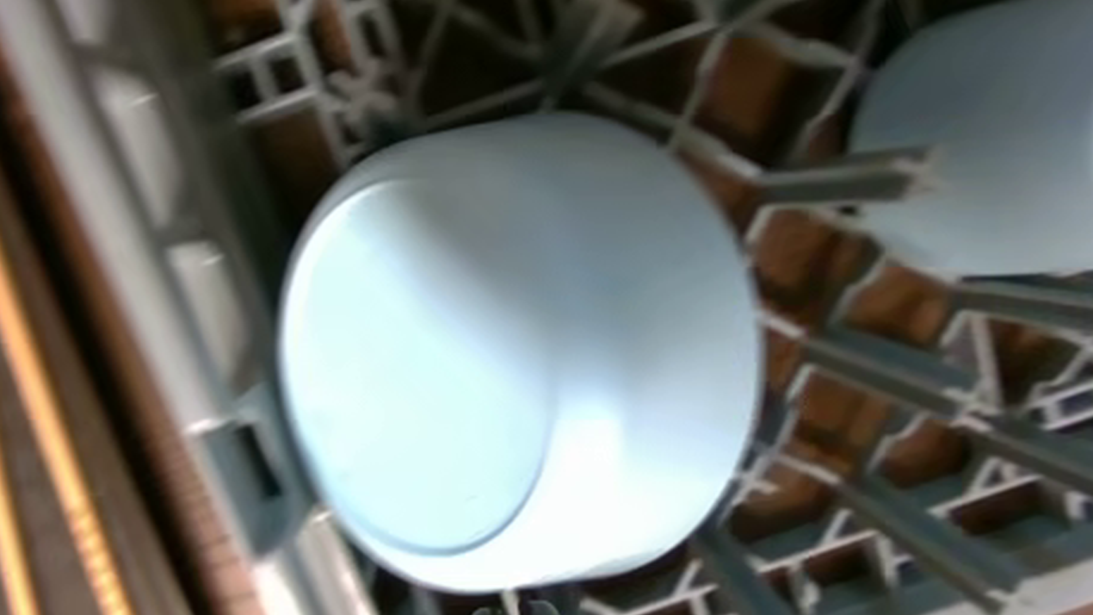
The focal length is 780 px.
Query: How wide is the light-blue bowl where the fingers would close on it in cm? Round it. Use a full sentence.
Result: Width-wise, the light-blue bowl comes in at 11 centimetres.
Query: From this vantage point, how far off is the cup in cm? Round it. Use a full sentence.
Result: From the lens, the cup is about 15 centimetres away.
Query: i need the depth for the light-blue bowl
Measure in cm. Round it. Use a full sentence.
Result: The light-blue bowl is at a depth of 15 centimetres.
